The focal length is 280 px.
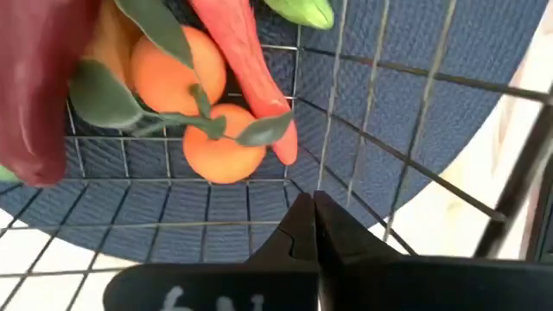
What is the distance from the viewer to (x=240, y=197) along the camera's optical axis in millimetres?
204

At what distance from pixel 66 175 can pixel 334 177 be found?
0.180 metres

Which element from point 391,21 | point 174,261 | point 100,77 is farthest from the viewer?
point 174,261

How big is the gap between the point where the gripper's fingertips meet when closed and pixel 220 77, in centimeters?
7.6

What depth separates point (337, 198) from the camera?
0.715 feet

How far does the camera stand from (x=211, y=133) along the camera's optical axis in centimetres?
13.3

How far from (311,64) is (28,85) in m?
0.134

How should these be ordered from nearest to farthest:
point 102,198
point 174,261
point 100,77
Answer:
point 100,77, point 102,198, point 174,261

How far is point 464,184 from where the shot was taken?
232 mm

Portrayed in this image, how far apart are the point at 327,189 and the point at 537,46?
0.171m

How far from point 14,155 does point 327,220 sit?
0.125 meters

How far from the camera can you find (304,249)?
0.211ft

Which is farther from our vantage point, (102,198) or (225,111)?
(102,198)

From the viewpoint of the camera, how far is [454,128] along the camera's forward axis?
203 mm

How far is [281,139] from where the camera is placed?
153 mm

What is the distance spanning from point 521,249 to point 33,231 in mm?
411

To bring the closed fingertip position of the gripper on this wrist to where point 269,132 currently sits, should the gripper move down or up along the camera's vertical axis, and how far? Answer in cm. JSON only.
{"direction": "up", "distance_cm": 3.0}

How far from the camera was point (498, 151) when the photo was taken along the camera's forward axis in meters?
0.222

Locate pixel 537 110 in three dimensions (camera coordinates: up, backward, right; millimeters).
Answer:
(35, -210, 193)

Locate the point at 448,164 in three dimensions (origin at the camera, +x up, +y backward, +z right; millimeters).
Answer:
(-6, -218, 132)

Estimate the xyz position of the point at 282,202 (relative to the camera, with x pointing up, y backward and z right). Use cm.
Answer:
(-3.5, -21.2, 0.1)

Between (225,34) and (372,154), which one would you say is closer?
(225,34)

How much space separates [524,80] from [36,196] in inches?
13.43

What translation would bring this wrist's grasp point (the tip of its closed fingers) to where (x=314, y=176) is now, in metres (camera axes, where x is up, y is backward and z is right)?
(0.004, -0.097, 0.014)

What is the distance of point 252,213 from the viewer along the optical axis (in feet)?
0.698

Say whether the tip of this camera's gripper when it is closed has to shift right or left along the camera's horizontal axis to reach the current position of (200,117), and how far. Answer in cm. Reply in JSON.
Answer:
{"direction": "left", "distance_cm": 4.7}

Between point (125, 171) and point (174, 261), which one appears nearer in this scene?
point (125, 171)
